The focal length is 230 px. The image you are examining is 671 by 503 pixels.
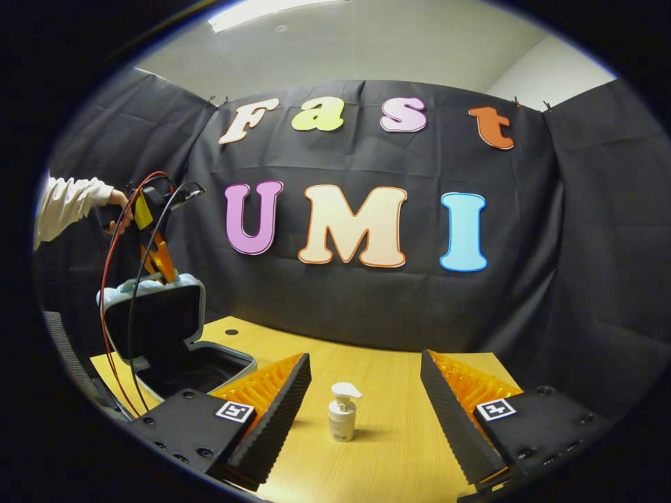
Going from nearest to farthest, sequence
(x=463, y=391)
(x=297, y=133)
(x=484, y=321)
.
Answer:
(x=463, y=391) → (x=484, y=321) → (x=297, y=133)

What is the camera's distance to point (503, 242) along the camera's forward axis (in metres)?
0.615

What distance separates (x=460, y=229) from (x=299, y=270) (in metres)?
0.600

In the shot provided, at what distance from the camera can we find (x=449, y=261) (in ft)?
2.208

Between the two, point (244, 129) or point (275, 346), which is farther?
point (244, 129)

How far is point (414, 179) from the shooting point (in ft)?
2.532

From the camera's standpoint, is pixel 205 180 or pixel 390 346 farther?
pixel 205 180

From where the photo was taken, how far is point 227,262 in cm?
88.2

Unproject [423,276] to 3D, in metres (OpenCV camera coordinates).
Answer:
(0.289, 0.096, 0.692)

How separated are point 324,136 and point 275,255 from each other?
62.3 centimetres

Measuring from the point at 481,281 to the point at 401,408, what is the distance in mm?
529

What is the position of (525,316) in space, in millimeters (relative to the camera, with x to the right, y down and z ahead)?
(705, 278, 576)

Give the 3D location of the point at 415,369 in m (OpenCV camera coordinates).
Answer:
(0.237, 0.423, 0.574)

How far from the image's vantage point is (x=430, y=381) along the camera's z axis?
11.1 centimetres

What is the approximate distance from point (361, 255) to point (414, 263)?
183mm

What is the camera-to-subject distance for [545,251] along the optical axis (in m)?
0.551

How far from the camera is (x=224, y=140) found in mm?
991

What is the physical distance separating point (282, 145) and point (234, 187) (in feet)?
0.999

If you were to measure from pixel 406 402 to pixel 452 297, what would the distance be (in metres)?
0.420

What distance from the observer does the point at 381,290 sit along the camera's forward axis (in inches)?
28.57

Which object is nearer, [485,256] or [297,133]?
[485,256]

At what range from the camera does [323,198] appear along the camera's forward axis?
81.9cm

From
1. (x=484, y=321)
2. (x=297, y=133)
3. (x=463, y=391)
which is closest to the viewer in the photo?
(x=463, y=391)
